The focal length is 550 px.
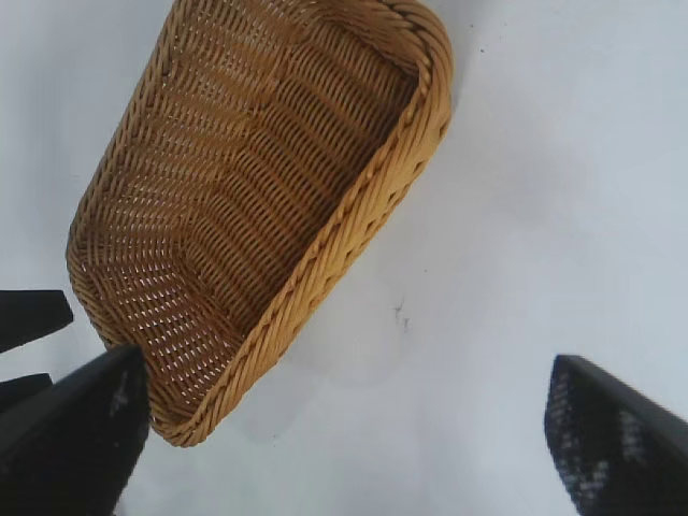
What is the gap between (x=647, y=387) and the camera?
0.846ft

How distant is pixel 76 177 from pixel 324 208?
0.297 meters

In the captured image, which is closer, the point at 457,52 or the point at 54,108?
the point at 457,52

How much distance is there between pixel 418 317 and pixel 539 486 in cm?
10.7

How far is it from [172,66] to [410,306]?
0.206 metres

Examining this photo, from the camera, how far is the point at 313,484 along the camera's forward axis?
14.49 inches

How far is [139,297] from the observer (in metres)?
0.378

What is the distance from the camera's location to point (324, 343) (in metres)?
0.356

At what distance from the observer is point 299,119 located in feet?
1.181

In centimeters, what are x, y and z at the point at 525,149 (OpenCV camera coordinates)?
(9.4, -5.2, 28.6)

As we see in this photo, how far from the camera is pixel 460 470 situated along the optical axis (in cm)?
30.9

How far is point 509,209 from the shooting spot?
11.38 inches

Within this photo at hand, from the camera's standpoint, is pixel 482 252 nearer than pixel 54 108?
Yes

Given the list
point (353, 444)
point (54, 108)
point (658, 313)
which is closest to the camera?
point (658, 313)

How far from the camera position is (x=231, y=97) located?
0.364m

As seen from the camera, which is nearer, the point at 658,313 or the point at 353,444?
the point at 658,313

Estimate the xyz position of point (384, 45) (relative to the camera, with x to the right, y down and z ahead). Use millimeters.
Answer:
(21, -114, 303)

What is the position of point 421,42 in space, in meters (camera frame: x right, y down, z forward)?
(0.035, -0.098, 0.257)

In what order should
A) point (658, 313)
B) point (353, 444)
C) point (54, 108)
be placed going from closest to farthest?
point (658, 313), point (353, 444), point (54, 108)

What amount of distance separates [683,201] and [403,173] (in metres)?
0.128

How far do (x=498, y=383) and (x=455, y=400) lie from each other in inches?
1.11

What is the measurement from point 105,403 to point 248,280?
286mm

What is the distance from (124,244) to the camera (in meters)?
0.388
